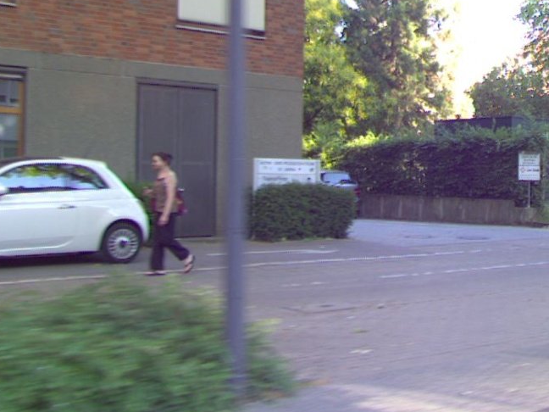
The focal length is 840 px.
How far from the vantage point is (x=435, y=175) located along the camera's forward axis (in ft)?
85.7

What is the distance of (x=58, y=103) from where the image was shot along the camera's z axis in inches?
635

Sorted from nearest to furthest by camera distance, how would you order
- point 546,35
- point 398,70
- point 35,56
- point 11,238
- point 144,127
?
point 11,238
point 35,56
point 144,127
point 398,70
point 546,35

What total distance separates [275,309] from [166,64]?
9274mm

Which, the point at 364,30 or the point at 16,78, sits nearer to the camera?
the point at 16,78

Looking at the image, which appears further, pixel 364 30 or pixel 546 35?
pixel 546 35

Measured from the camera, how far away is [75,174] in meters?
13.7

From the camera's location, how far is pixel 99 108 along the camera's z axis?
54.1ft

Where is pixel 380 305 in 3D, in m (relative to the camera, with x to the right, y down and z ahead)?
(1.12, 1.00, 8.76)

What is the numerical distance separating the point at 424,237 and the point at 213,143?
4721 millimetres

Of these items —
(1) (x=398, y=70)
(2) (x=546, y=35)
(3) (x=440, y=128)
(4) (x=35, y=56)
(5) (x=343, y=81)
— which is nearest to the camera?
(4) (x=35, y=56)

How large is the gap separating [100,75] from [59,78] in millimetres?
740

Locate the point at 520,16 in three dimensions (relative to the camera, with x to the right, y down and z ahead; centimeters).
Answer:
(1615, -1202, 5340)

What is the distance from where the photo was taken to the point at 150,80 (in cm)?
1697

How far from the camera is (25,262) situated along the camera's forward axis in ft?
41.5

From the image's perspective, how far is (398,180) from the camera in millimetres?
27467

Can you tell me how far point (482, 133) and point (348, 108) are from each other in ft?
61.9

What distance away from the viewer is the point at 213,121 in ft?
58.0

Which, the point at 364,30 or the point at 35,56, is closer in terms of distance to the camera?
the point at 35,56

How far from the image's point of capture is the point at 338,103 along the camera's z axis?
139ft

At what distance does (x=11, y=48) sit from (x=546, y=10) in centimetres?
4325

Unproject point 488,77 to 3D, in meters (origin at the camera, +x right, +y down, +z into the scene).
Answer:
(13.77, -7.96, 52.63)

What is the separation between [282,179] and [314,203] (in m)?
0.94
